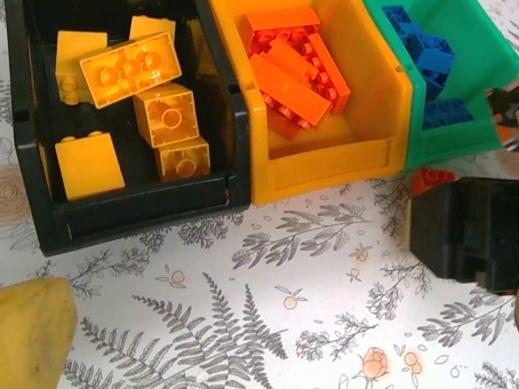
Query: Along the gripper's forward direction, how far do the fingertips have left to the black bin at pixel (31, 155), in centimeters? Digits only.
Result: 12.0
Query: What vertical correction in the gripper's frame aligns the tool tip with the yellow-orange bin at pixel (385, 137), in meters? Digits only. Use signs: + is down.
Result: 0.074
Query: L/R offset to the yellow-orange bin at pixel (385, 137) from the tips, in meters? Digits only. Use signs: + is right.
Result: 0.070
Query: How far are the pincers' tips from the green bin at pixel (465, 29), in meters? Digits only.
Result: 0.364
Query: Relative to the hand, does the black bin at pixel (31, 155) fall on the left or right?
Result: left
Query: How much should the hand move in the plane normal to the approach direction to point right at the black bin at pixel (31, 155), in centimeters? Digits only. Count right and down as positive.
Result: (-12.7, 3.3)
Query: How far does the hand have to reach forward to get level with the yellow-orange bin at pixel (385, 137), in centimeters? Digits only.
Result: 22.3
